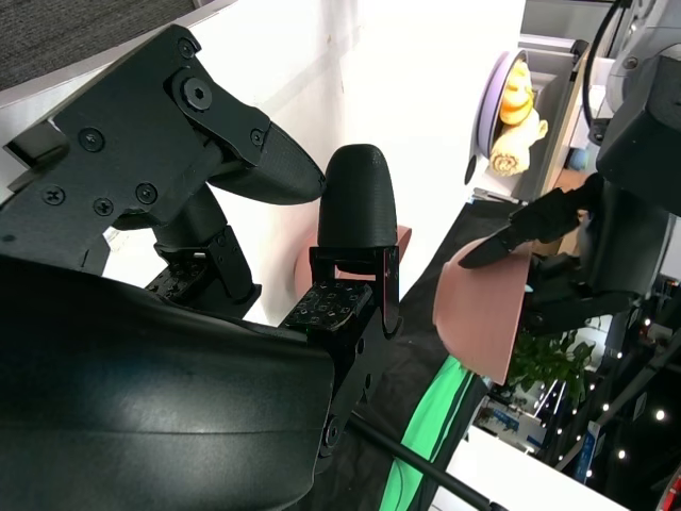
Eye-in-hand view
The additional distance from the camera to point (610, 377), beyond point (378, 46), is four hundred fifty-seven centimetres.
The camera is separated from point (296, 31) by twenty-eight centimetres.
The picture puts point (529, 299) at a depth of twenty-nine centimetres.
The nearer to the camera, of point (432, 72) and point (611, 355), is point (432, 72).
Along the camera's viewing axis, point (575, 291) is twenty-seven centimetres out.
